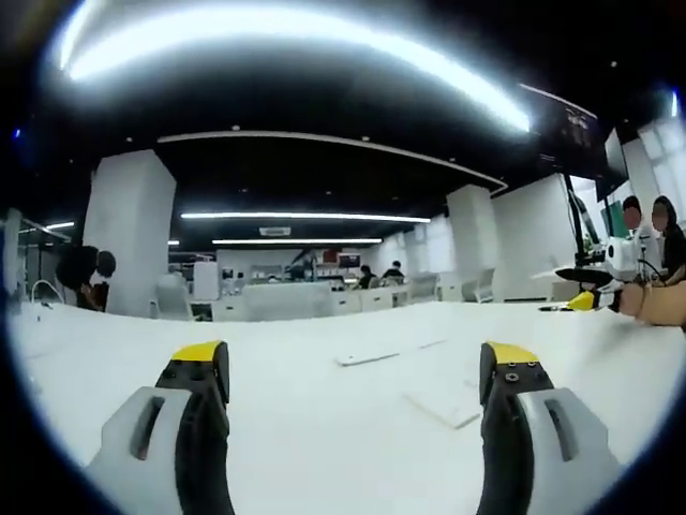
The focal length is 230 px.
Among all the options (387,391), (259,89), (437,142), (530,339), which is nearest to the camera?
(387,391)

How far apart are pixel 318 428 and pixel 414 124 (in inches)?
117.41

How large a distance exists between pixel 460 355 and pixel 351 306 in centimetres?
243.3

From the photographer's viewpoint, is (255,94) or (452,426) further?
(255,94)

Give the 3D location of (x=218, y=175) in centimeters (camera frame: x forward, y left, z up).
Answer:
(302.5, 214.9, 122.8)

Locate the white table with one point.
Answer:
(322, 451)

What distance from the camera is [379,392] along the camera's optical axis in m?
0.272

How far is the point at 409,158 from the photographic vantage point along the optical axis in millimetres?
3231

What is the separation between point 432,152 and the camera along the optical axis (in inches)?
118.67

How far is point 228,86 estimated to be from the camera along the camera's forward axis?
1527mm

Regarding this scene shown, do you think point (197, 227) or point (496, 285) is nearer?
point (496, 285)

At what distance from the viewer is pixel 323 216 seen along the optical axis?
191.21 inches

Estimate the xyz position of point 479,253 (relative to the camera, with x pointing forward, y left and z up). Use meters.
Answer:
(3.760, -2.402, -0.035)

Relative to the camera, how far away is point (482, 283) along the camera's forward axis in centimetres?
311.3

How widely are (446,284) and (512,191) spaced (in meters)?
2.876

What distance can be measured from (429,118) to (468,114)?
0.530 meters

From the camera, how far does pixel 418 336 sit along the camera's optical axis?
21.75 inches

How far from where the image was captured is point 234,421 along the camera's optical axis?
18.3 centimetres
